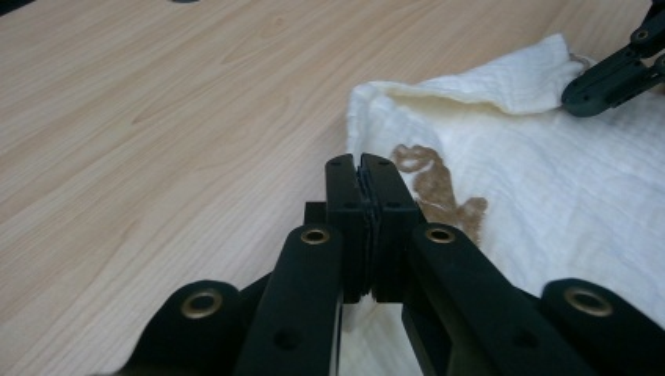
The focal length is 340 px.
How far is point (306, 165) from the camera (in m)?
0.204
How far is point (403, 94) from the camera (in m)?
0.206
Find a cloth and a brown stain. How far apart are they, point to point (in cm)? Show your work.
Cloth: at (548, 176), depth ≈ 19.9 cm
Brown stain: at (416, 160), depth ≈ 18.9 cm
Gap across the image ≈ 8.1 cm
Depth gap = 19.9 − 18.9 = 1.0 cm
Distance = √(gap across the image² + depth gap²) = √(8.1² + 1.0²) = 8.2 cm
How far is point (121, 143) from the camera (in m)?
0.213
